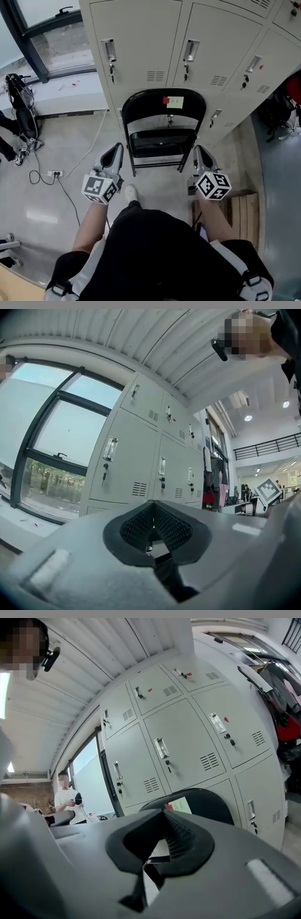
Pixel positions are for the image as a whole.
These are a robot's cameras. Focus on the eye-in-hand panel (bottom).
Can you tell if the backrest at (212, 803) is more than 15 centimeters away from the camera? yes
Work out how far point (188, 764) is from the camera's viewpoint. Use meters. It's 0.359 meters away.
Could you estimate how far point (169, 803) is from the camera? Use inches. Roughly 14.2 inches from the viewpoint.
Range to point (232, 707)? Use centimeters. The depth is 26.5 centimeters.
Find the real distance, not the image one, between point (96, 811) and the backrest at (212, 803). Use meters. About 2.215 meters.
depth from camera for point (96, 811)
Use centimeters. Maybe 175.8 centimeters.
